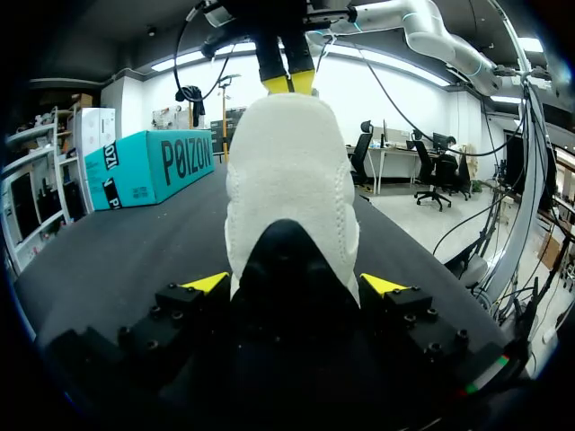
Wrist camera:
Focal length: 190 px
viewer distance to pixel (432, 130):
303.9 cm
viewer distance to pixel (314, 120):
6.9 cm
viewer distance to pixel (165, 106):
259.3 cm
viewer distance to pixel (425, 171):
213.7 cm
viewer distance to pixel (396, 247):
17.7 cm
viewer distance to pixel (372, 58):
231.0 cm
